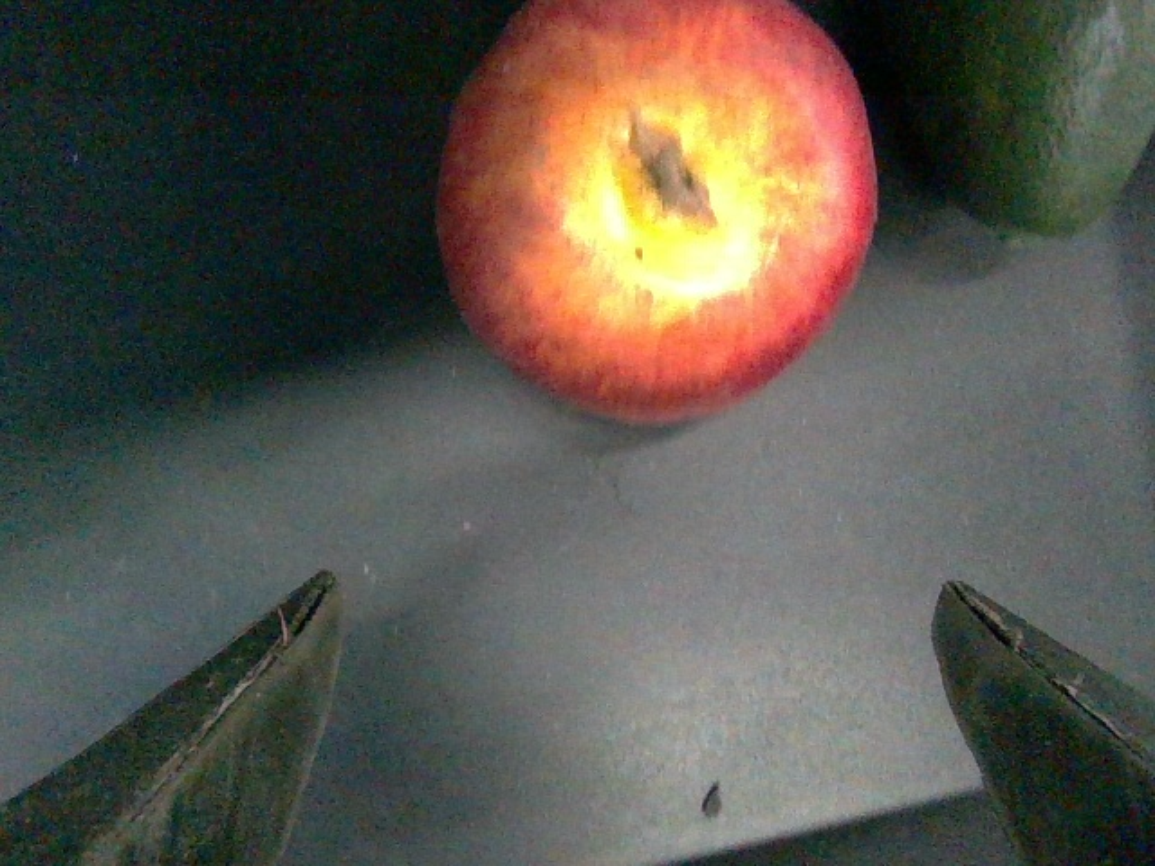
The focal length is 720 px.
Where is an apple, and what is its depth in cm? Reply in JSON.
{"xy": [659, 181], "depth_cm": 10.0}
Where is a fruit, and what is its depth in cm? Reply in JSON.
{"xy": [1029, 94], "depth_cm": 12.8}
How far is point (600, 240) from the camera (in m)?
0.102
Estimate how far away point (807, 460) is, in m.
0.178
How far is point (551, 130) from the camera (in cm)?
10.0
